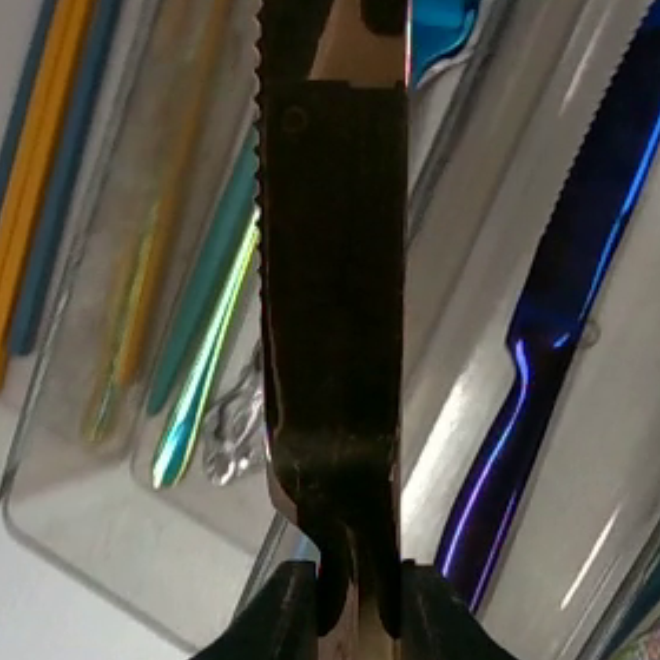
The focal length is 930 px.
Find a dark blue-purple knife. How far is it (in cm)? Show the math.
Pixel: (597, 199)
Edge pixels: (546, 232), (612, 258)
Span in pixels = sqrt((612 - 546)**2 + (258 - 232)**2) = 71 px
Real span ~ 1.9 cm
Depth = focal length * real span / span in pixels = 930 * 1.9 / 71 = 24.9 cm
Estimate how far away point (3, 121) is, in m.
0.31
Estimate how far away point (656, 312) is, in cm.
24.4
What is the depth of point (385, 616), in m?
0.13
